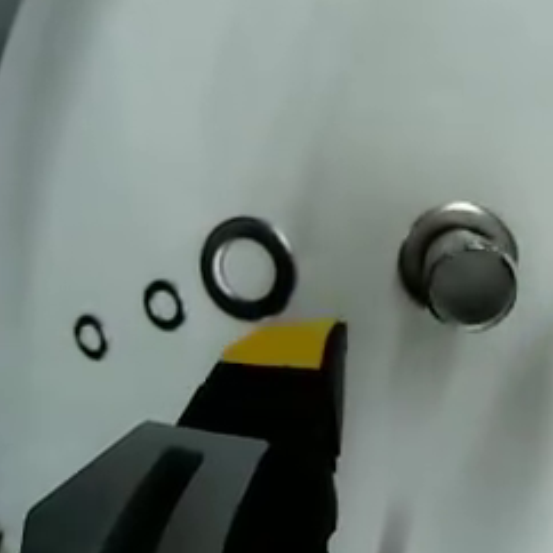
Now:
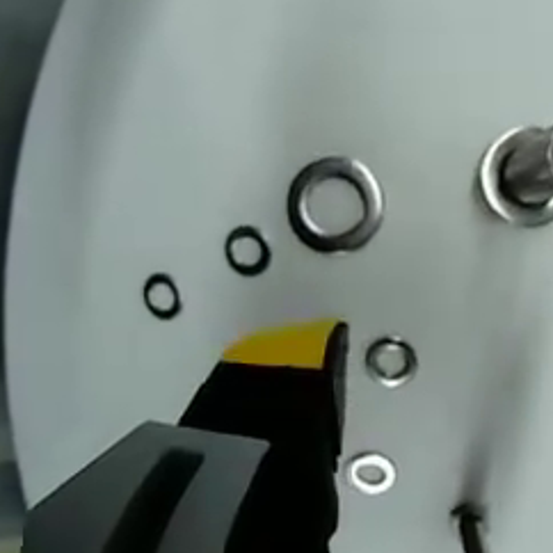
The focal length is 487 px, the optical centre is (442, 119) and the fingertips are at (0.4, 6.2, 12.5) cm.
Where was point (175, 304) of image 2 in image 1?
[102, 346]
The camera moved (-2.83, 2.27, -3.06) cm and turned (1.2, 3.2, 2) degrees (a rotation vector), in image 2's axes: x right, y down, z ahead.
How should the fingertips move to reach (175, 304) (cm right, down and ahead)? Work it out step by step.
In image 1: (102, 346)
Lens distortion: too large to triangulate
Depth: about 16.0 cm
Right of the camera: about -10.5 cm
Down from the camera: about 7.3 cm
From the fingertips = (right, down, depth) - fingertips = (-10.5, 7.3, 16.0) - (0.4, 6.2, 12.5) = (-10.9, 1.1, 3.5) cm
Between the fingers? no
